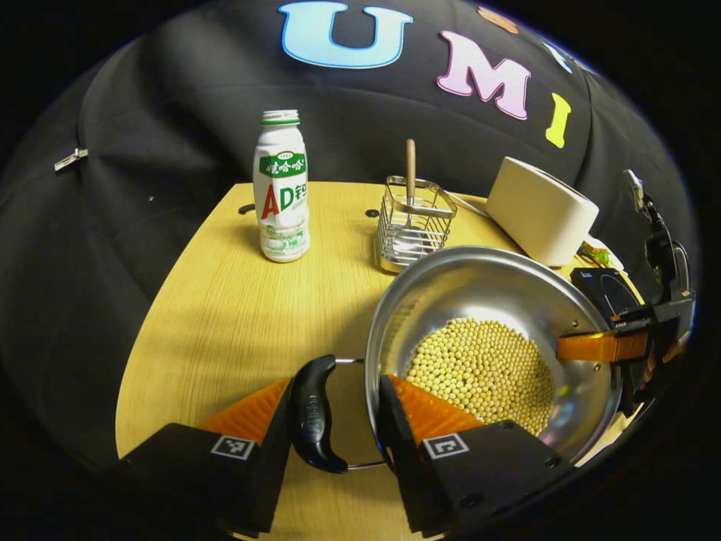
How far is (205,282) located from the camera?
0.750ft

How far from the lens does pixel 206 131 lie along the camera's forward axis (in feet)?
1.20

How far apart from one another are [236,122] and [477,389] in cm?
65.4

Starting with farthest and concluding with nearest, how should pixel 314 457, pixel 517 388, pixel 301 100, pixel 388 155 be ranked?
1. pixel 388 155
2. pixel 301 100
3. pixel 517 388
4. pixel 314 457

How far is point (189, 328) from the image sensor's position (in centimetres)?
17.8

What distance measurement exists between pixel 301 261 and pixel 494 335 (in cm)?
24.6

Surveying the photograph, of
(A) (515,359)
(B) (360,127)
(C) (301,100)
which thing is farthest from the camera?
(B) (360,127)

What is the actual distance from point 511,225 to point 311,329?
44.7 centimetres

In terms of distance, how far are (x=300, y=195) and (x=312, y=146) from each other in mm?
372

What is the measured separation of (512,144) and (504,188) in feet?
1.25

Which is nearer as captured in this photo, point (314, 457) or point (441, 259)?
point (314, 457)

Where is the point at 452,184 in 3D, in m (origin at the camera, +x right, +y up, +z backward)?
(0.291, 0.302, -0.668)

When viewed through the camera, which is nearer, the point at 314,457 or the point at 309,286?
the point at 314,457

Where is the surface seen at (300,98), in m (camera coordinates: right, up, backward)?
(-0.122, 0.446, -0.402)

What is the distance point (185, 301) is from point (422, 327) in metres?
0.24

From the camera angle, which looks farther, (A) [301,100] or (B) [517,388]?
(A) [301,100]

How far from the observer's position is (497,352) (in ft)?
0.68

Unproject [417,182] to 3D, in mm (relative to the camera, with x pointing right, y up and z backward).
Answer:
(80, 137, -305)

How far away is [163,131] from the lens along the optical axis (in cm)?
31.4

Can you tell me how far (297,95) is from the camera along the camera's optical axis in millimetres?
393

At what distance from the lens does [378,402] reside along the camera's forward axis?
0.369 feet

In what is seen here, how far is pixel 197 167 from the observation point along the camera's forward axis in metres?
0.42

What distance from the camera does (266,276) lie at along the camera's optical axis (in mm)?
255
